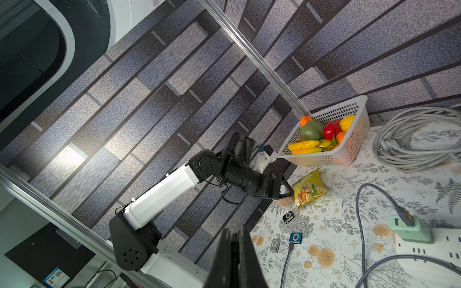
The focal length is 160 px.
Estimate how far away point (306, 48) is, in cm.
60.5
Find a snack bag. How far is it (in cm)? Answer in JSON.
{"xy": [309, 188], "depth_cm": 57.1}
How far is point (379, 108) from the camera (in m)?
0.576
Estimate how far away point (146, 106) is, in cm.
69.2
